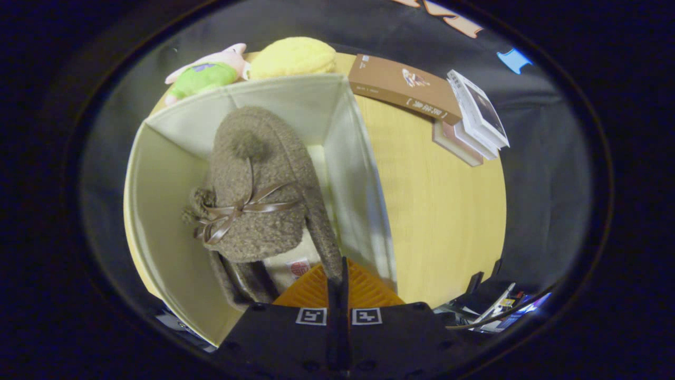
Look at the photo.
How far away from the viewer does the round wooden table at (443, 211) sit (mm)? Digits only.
327

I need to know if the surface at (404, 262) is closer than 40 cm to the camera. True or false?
True.

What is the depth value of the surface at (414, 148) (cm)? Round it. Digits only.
32

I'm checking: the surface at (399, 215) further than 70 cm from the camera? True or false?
False.

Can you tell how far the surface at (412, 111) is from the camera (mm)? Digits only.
340

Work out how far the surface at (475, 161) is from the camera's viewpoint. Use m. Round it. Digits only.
0.34

